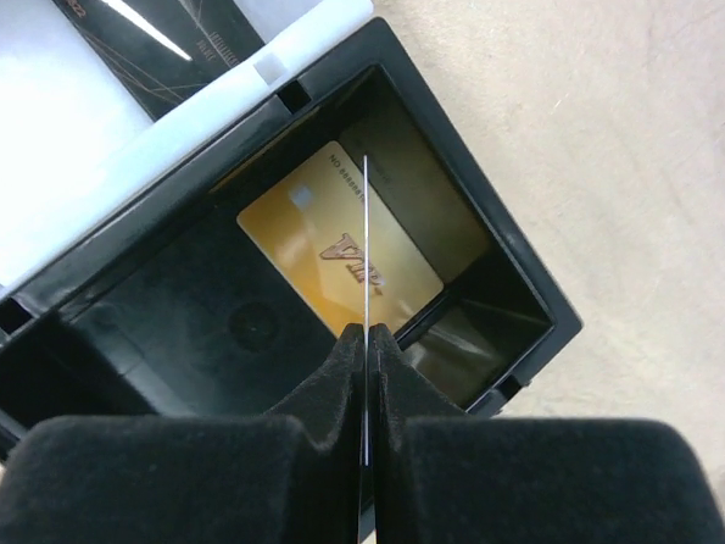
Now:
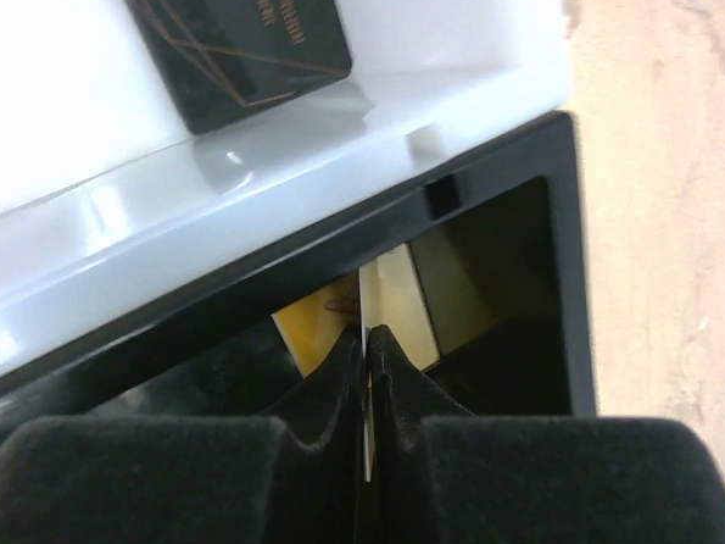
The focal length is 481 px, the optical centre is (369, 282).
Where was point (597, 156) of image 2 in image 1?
[531, 58]
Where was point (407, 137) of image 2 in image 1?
[255, 65]
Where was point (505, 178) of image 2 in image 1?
[337, 68]
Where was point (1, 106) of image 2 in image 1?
[61, 168]
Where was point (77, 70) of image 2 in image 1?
[96, 130]
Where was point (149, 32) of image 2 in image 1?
[130, 91]
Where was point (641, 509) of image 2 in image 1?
on the gripper
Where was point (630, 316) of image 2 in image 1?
[648, 194]
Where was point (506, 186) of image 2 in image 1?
[341, 72]
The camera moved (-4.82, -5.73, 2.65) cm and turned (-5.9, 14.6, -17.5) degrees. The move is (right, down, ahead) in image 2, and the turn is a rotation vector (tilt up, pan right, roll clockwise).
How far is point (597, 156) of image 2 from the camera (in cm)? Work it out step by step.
Match in image 1: (531, 58)
Lens distortion: small
With the camera's turn undone = (531, 58) rotated by (5.9, -14.6, 17.5) degrees = (474, 54)
Shift in x = 474 - 597 = -123 px
Pixels from centre = 474 - 369 = 105 px
Depth = (focal length · move right - pixels from centre · move ahead) / shift = (481 · (-4.82) - 105 · 2.65) / (-123) = (-2318.42 - 278.25) / (-123) = -2596.67 / (-123) = 21.1 cm
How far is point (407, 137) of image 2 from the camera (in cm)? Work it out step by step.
Match in image 1: (255, 65)
Lens distortion: small
With the camera's turn undone = (255, 65) rotated by (5.9, -14.6, 17.5) degrees = (198, -67)
Shift in x = 198 - 407 = -209 px
Pixels from centre = 198 - 369 = -171 px
Depth = (focal length · move right - pixels from centre · move ahead) / shift = (481 · (-4.82) - (-171) · 2.65) / (-209) = (-2318.42 - (-453.15)) / (-209) = -1865.27 / (-209) = 8.9 cm
